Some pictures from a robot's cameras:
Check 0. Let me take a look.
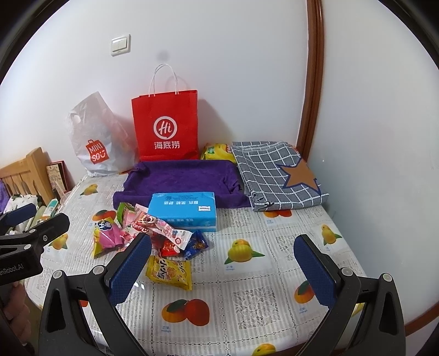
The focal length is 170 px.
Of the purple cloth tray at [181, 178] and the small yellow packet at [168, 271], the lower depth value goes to the small yellow packet.
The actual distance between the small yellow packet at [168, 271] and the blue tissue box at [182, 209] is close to 143 mm.
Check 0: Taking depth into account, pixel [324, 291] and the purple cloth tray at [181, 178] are 531 mm apart.
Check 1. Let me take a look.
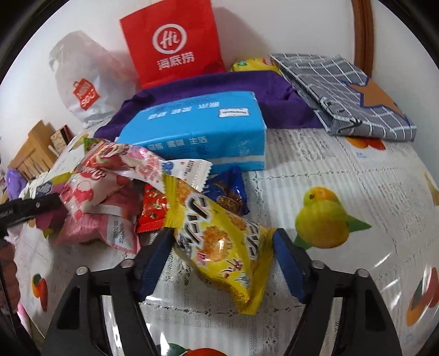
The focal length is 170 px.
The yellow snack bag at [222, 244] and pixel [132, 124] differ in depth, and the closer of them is the yellow snack bag at [222, 244].
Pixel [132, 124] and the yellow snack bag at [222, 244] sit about 166 mm from each other.
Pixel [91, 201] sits 108 mm from the camera.
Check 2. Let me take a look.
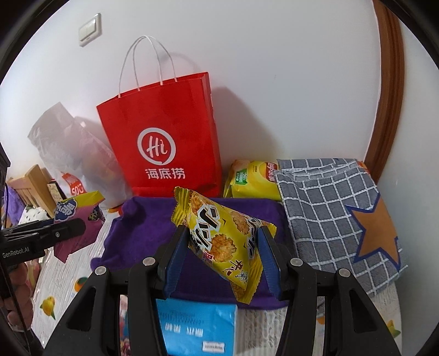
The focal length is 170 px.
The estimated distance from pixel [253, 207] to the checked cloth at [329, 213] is 162 mm.
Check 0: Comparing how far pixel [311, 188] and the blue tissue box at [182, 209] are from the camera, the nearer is the blue tissue box at [182, 209].
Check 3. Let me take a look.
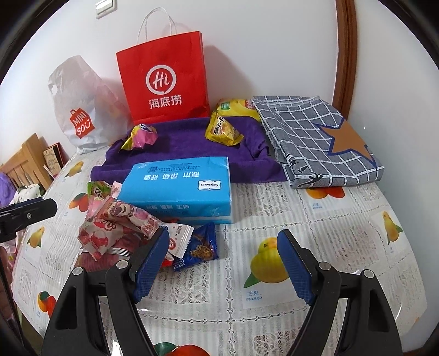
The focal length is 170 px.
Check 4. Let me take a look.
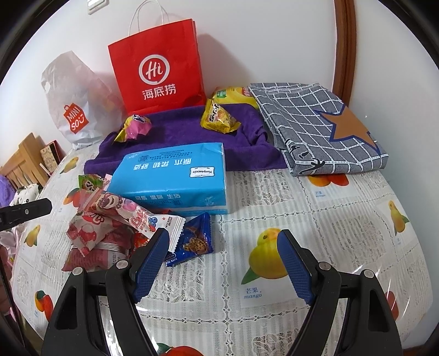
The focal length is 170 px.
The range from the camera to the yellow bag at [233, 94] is 411 mm.
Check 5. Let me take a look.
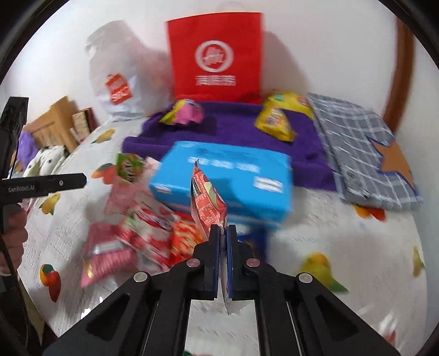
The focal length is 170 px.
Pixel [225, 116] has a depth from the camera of 382 mm.
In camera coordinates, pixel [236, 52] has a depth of 290 mm.
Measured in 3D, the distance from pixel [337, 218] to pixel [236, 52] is 382 mm.
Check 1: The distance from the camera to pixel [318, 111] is 210 mm.
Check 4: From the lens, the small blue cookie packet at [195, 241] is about 176 mm away.
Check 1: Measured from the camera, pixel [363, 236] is 105 mm away.
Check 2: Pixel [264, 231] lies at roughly 105 mm from the camera.
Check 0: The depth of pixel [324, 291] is 60 mm.
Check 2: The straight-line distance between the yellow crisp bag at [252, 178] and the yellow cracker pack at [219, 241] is 292 mm.
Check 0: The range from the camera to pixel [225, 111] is 635 mm.
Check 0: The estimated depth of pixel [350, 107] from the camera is 408 mm.
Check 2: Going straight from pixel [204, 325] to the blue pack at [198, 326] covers 8 mm.
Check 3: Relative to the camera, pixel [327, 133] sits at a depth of 356 mm.
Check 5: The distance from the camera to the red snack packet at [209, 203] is 134 mm.
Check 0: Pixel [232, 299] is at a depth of 253 mm.
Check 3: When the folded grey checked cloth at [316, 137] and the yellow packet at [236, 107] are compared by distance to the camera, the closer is the folded grey checked cloth.
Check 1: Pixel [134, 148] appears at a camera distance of 126 mm.
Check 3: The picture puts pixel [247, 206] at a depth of 250 mm.
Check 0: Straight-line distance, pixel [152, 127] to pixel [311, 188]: 560 mm.
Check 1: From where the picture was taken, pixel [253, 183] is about 162 mm away.
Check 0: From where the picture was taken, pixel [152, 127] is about 525 mm away.
